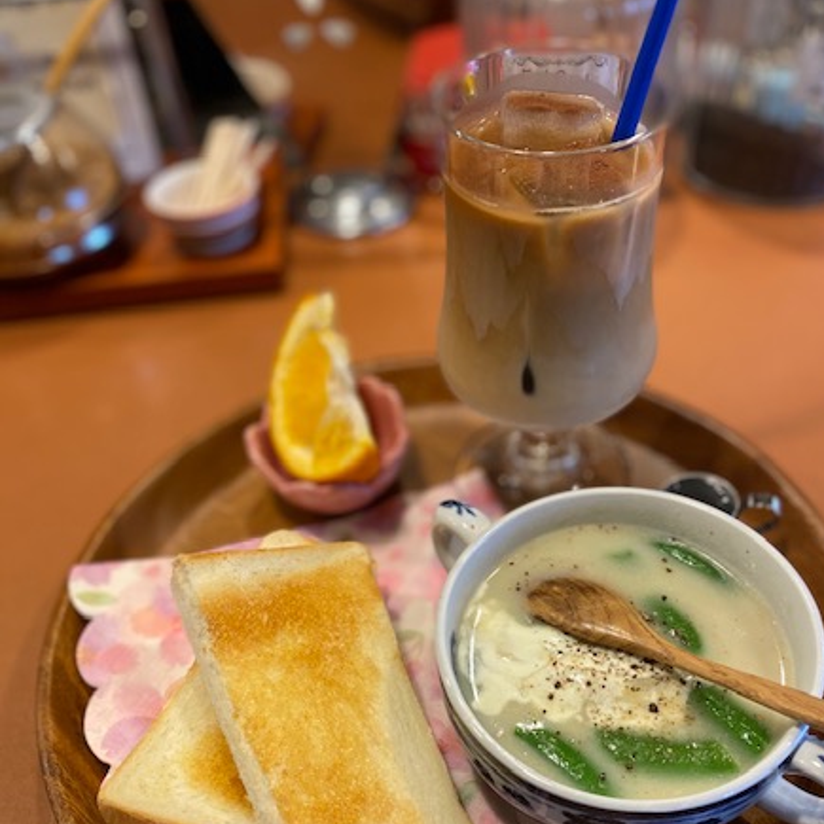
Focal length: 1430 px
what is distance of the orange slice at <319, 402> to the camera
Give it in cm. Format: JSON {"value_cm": 57.4}
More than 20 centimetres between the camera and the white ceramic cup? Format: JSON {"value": true}
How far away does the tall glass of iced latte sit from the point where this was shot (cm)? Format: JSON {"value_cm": 49.9}
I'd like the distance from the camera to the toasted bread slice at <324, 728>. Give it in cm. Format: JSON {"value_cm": 45.6}
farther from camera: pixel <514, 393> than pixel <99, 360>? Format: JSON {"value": false}
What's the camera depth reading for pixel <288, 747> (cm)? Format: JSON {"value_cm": 44.7}
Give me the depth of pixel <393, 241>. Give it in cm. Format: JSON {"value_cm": 78.3}
